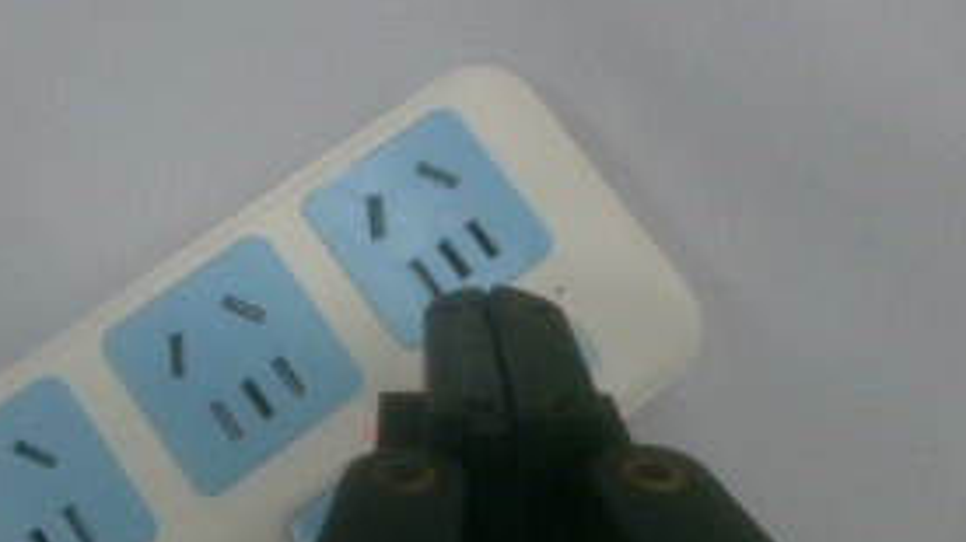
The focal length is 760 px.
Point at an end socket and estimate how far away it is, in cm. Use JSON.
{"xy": [432, 225], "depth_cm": 13.8}
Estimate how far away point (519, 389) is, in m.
0.082
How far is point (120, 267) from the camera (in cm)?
16.4
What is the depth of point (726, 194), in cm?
17.4
